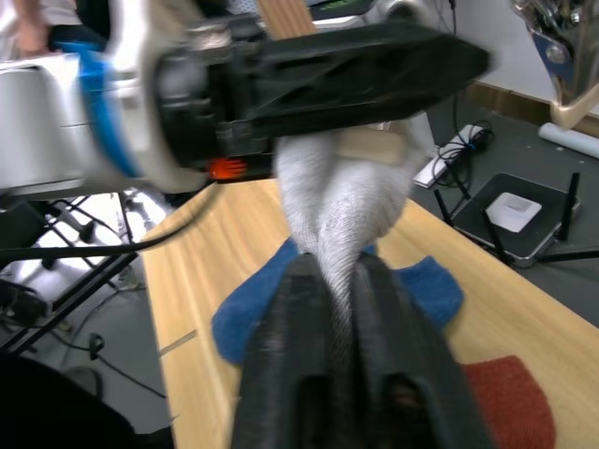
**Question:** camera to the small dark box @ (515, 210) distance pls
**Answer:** 96.8 centimeters.

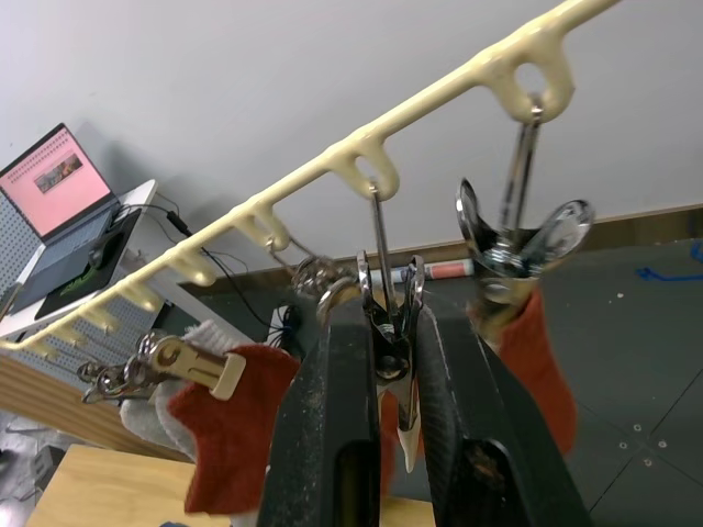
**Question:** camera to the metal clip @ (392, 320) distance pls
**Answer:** 9.7 centimeters.

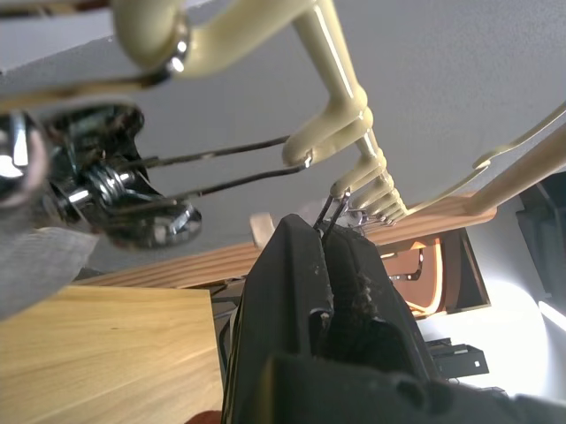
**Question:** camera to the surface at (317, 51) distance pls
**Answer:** 8.1 centimeters.

